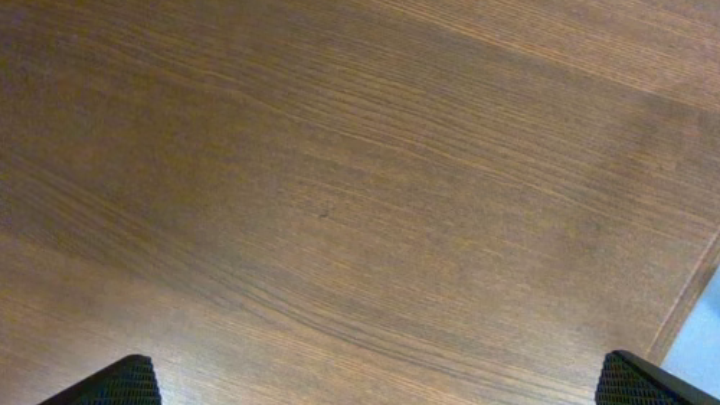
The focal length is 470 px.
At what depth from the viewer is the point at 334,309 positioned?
1.270ft

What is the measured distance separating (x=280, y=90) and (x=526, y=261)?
24.7 cm

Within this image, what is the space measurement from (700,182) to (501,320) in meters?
0.193

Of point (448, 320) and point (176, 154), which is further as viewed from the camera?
point (176, 154)

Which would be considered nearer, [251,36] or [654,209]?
[654,209]

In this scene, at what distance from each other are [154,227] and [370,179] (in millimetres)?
189

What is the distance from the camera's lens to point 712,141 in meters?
0.358

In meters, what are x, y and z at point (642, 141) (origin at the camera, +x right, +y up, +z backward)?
(0.228, 0.049, -0.364)

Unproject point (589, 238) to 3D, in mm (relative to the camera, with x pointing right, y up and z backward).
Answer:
(185, -29, -367)

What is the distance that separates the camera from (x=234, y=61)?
402 mm

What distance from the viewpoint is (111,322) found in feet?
1.338

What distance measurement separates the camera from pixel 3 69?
16.70 inches

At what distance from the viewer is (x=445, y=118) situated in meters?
0.382

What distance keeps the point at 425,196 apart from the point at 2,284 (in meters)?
0.377

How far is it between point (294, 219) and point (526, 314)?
0.673 feet

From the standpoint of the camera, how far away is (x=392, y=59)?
0.387m

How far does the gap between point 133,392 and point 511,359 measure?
0.341 m

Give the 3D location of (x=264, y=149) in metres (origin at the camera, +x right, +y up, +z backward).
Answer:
(-0.079, 0.044, -0.397)

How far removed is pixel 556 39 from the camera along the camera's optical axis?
37.3 centimetres

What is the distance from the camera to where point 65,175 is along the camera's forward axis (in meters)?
0.416
